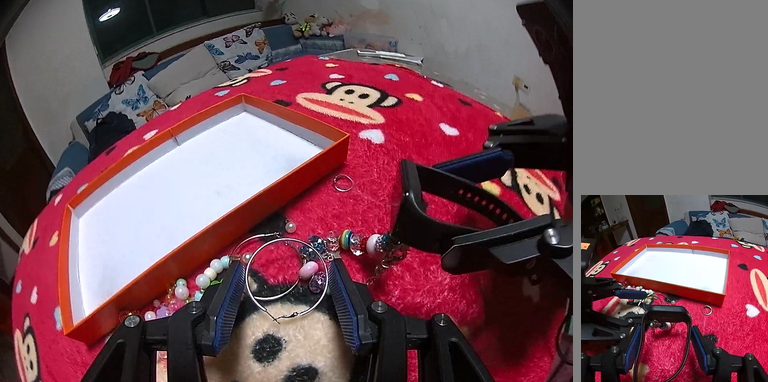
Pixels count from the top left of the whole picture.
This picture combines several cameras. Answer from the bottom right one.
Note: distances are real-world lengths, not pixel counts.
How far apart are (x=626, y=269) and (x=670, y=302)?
21.3cm

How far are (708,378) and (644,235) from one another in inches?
108.92

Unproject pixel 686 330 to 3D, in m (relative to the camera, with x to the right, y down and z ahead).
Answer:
(0.019, 0.066, 0.172)

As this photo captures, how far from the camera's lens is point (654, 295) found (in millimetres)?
238

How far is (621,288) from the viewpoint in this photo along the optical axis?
0.19 m

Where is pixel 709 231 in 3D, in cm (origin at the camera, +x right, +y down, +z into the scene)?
(45.9, -74.7, 131.4)

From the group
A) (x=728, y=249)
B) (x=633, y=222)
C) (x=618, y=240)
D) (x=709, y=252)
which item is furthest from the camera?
(x=618, y=240)

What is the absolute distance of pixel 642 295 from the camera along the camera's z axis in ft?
0.69

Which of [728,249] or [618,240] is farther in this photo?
[618,240]

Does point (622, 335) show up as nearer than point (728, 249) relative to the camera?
Yes

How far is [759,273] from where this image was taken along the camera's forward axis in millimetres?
252

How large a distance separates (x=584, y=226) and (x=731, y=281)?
470.3 cm

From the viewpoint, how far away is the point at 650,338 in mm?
167

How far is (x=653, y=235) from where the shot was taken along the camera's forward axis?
93.30 inches

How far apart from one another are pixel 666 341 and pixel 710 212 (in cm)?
188.8

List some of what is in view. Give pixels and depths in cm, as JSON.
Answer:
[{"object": "black watch", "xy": [666, 315], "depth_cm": 12.4}]

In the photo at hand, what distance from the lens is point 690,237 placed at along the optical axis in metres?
0.50

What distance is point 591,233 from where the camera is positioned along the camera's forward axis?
2875mm
